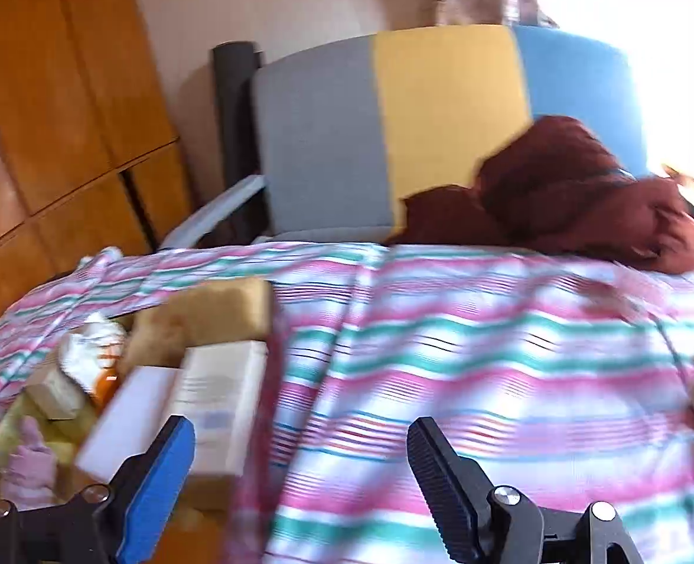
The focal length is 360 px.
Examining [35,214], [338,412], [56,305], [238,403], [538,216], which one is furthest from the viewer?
[35,214]

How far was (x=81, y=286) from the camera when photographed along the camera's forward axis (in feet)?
1.817

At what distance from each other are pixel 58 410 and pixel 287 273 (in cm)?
29.4

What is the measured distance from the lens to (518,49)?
708 mm

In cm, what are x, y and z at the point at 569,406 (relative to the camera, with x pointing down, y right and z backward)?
(8.3, 16.4, -21.6)

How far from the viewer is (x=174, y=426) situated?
0.096 m

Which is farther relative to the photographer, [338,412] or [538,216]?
[538,216]

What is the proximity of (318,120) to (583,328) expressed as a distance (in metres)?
0.851

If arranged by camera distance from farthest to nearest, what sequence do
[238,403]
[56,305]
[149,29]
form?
[149,29] → [56,305] → [238,403]

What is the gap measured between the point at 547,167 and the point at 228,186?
101.6 cm

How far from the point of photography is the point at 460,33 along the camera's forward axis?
29.34 inches

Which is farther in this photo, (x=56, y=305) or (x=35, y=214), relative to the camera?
(x=35, y=214)

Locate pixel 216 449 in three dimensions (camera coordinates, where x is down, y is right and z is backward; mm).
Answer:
(84, -65, -160)

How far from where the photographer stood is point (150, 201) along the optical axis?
3.841 feet

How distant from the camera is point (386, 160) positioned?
0.906 meters

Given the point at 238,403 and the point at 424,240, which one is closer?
the point at 238,403

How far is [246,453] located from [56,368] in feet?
0.801

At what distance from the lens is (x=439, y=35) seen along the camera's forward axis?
2.502ft

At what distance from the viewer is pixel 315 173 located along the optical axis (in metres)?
0.979

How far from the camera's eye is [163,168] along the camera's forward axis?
4.047 ft

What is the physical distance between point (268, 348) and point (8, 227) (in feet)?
3.093

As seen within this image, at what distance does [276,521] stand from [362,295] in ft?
0.785

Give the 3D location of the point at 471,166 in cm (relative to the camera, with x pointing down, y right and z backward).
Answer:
(-29.1, 31.4, -84.4)
